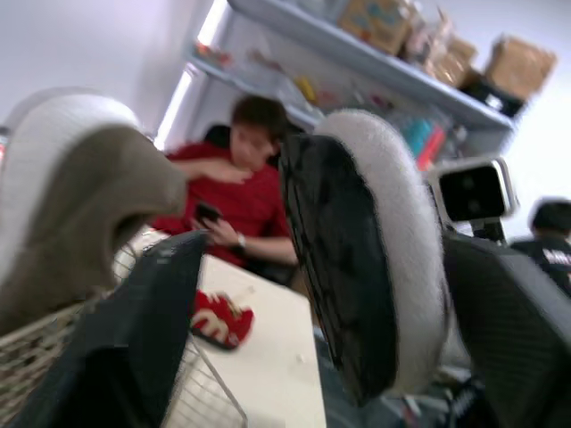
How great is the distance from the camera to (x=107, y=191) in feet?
0.666

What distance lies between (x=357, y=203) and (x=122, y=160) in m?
0.177

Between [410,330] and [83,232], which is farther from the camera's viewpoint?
[83,232]

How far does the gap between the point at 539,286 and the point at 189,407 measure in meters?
0.405

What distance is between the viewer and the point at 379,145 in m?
0.089

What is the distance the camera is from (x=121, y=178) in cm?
20.8

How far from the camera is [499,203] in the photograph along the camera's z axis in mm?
238

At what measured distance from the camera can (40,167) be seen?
0.201 meters

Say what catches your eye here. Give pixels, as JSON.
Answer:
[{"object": "black sole", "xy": [356, 268]}]

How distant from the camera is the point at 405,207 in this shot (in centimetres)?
8.1

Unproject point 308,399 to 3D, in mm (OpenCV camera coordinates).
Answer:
(31, 269, 505)

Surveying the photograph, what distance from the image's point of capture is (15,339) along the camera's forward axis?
194mm

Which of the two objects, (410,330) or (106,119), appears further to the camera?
(106,119)

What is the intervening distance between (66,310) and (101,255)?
4.1cm

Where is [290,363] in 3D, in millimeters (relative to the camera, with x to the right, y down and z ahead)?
(5, 243, 569)

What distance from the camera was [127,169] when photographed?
0.698 ft

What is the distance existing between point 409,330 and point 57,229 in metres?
0.200

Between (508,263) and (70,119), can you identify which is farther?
(70,119)
